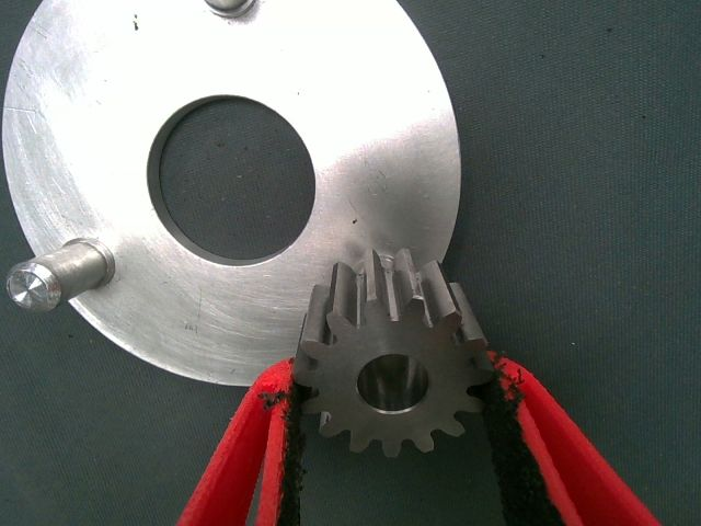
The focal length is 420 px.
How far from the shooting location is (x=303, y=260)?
0.441 feet

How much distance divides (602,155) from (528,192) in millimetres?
25

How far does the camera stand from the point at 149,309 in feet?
0.459

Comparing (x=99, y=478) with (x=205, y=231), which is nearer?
(x=205, y=231)

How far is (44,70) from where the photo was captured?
11.8cm

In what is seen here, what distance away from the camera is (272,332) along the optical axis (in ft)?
0.464

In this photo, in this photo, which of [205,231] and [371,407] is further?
[205,231]

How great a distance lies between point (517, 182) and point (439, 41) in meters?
0.048

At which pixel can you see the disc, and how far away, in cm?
[362, 164], 12.6 cm

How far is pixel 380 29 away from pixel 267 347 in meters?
0.103

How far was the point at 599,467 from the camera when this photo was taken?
0.065m

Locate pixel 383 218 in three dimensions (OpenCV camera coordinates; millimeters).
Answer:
(9, -16, 130)

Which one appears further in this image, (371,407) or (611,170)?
(611,170)

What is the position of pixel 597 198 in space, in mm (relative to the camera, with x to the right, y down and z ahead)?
(77, -23, 133)

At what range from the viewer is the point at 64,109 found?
12.1cm

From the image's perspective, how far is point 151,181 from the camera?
0.424 ft

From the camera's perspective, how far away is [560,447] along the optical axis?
0.073 m

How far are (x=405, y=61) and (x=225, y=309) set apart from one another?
9.4cm
